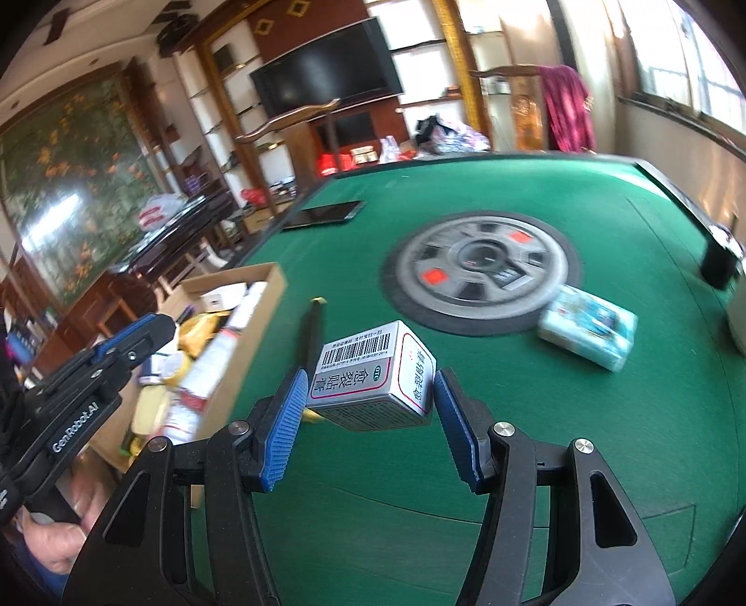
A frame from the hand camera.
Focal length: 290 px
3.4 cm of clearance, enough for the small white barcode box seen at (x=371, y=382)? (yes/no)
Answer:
no
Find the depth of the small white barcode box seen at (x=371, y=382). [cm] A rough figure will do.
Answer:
roughly 10 cm
